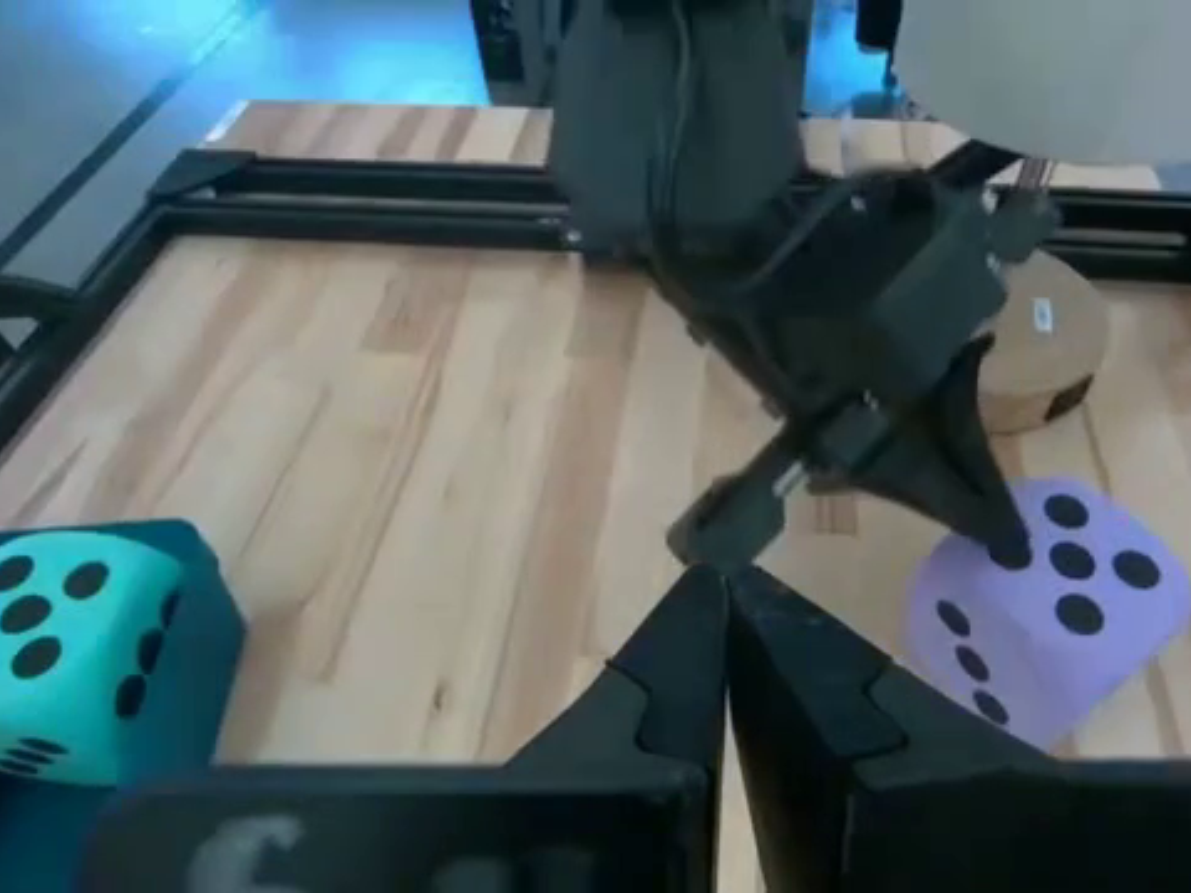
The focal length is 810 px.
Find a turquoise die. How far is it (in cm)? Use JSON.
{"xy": [33, 658], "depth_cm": 29.2}
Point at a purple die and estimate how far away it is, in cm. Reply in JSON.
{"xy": [1040, 623], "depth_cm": 29.0}
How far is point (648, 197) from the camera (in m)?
0.196
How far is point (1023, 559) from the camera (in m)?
0.305
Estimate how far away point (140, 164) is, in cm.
225.6
